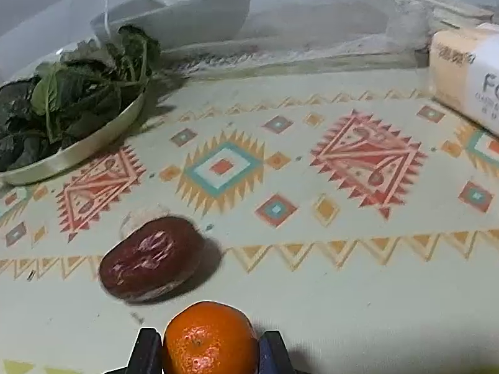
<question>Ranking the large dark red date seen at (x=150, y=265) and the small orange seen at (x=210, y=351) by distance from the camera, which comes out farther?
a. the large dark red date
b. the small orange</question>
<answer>a.</answer>
